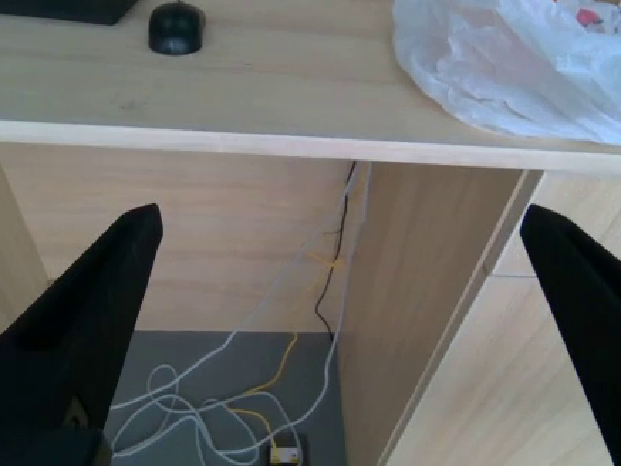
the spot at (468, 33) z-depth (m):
0.380
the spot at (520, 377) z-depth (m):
0.629
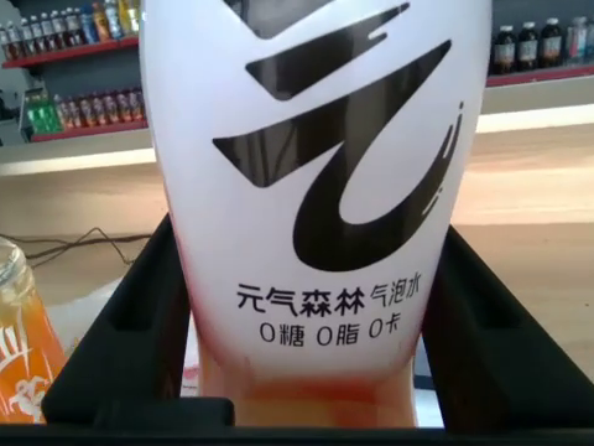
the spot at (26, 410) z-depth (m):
0.290
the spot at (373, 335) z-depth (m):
0.083
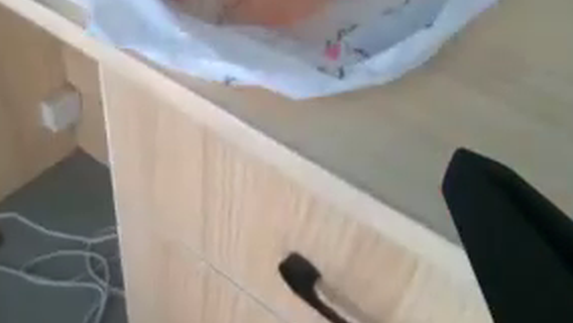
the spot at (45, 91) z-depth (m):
1.466
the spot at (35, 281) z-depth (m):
1.320
